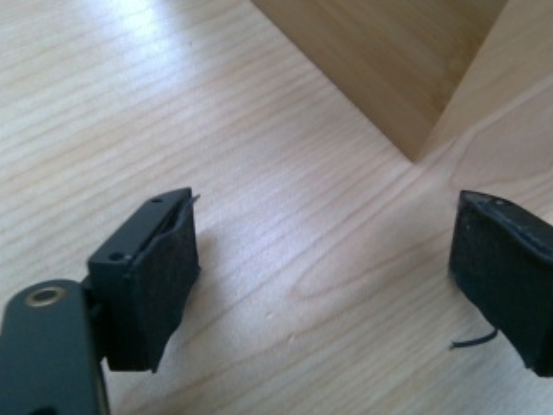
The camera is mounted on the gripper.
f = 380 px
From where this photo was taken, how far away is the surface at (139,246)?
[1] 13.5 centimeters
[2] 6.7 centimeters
2
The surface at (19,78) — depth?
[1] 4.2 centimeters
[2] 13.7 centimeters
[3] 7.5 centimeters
2
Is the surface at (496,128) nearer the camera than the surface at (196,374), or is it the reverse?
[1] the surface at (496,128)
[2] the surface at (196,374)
2
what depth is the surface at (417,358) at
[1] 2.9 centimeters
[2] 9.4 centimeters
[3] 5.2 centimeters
2
